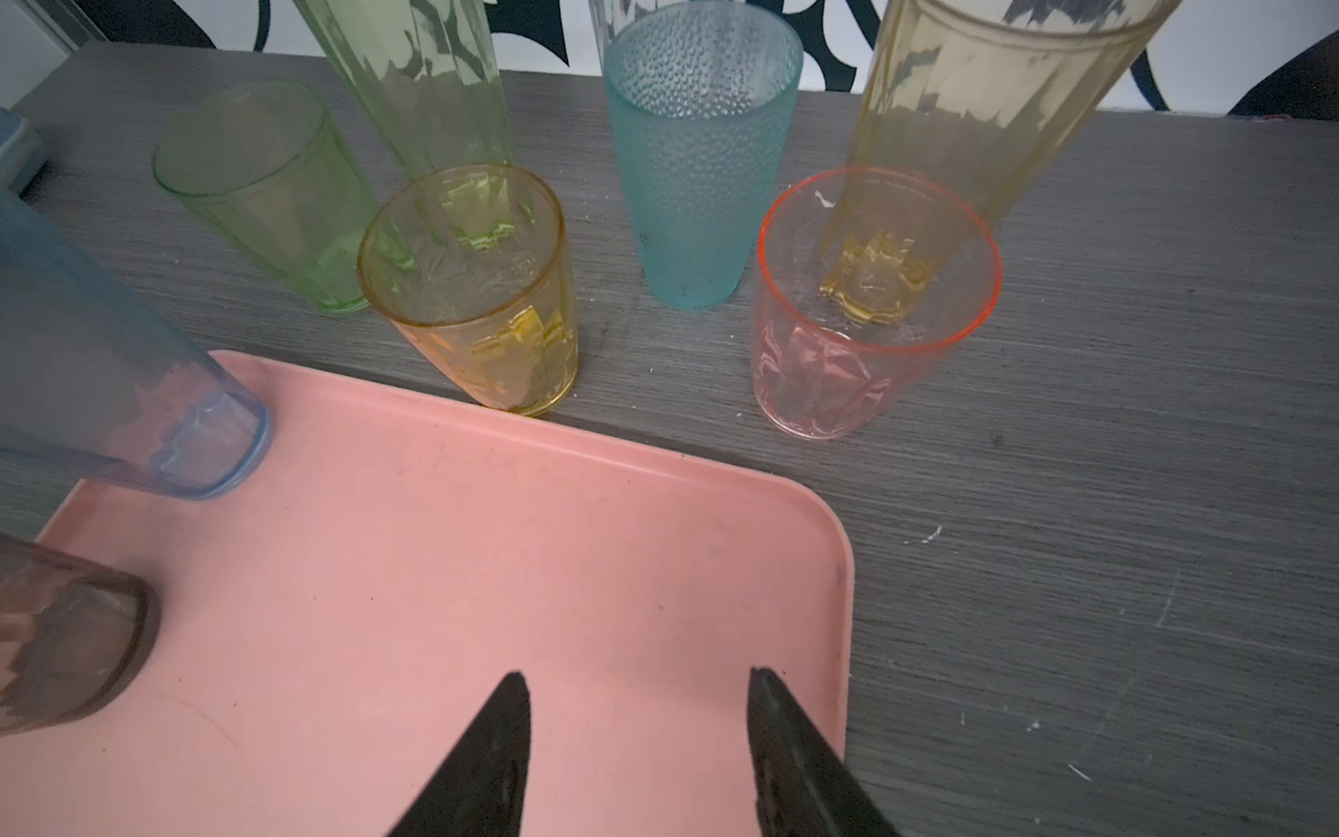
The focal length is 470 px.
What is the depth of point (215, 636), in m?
0.215
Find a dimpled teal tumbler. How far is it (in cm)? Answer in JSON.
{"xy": [704, 65], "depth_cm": 21.4}
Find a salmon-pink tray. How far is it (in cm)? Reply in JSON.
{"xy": [439, 545], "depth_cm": 22.5}
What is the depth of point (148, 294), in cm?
31.5
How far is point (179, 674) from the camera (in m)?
0.210
